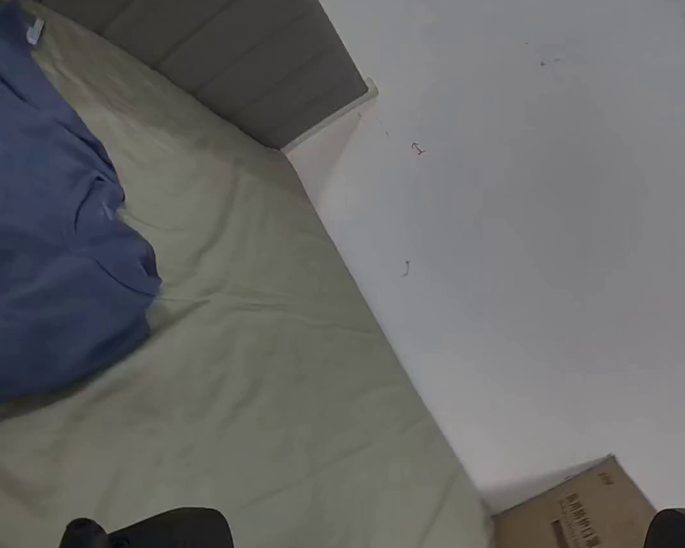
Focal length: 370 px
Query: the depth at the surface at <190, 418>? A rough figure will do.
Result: roughly 35 centimetres
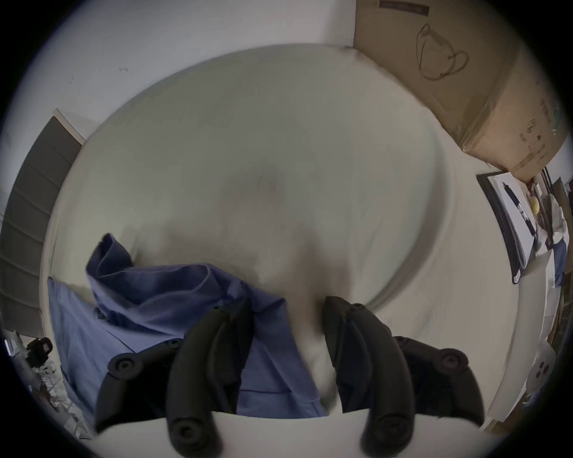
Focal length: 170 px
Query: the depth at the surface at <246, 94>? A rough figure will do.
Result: roughly 18 centimetres
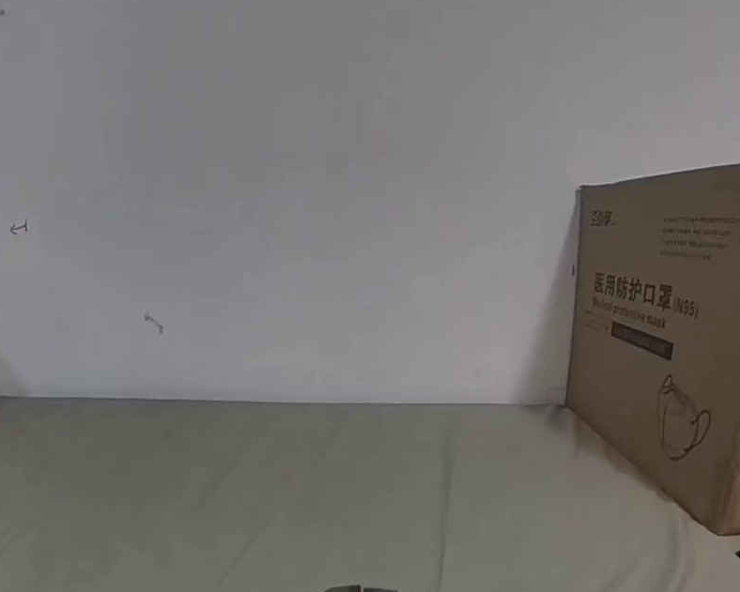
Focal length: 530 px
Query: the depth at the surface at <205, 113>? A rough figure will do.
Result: roughly 106 centimetres
